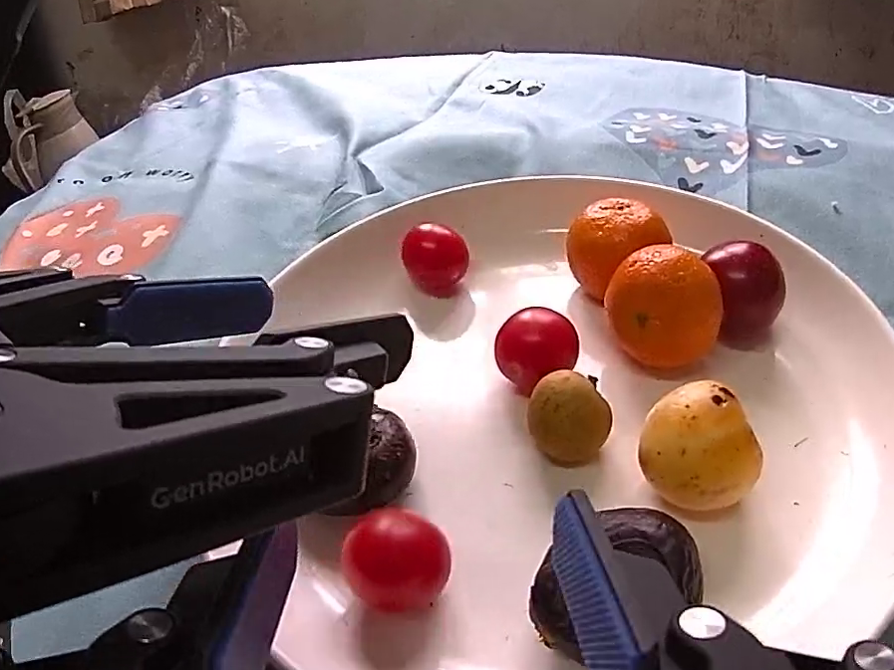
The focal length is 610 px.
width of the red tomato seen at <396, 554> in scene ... 2.9 centimetres
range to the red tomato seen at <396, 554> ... 15.3 centimetres
